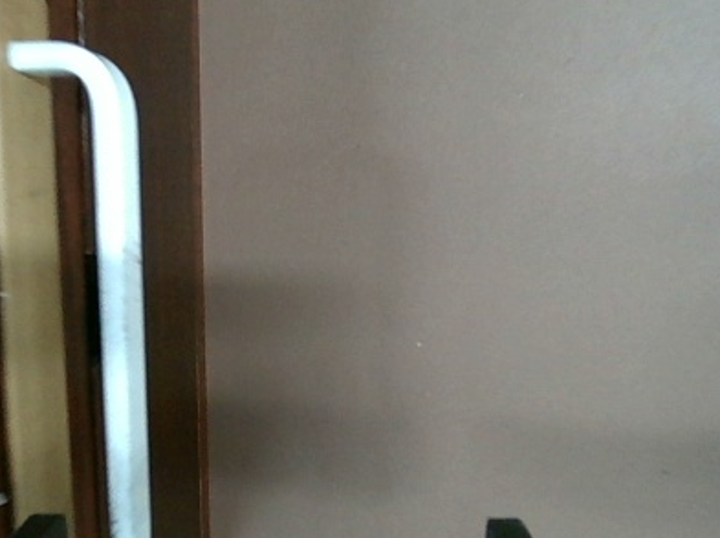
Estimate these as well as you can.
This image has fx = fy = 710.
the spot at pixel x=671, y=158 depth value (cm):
31.9
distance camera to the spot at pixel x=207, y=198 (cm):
35.1
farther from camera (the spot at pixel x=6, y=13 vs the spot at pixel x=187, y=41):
spot at pixel x=187, y=41
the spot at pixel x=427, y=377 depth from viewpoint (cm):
34.5
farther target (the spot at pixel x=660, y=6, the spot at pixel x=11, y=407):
spot at pixel x=660, y=6
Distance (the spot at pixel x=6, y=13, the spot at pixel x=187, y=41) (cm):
14.2
